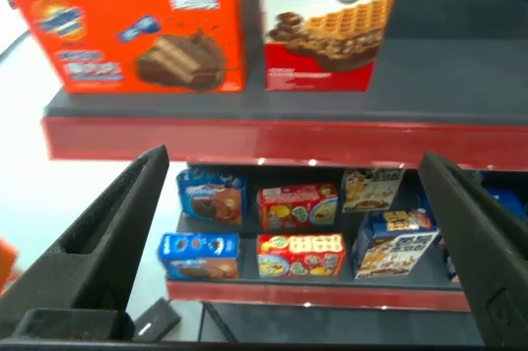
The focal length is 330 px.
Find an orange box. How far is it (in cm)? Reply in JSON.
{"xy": [145, 41], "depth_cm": 26.5}
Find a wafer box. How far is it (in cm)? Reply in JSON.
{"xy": [327, 41], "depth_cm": 26.4}
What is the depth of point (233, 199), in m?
0.587
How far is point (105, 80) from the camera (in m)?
0.295
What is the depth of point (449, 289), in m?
0.552
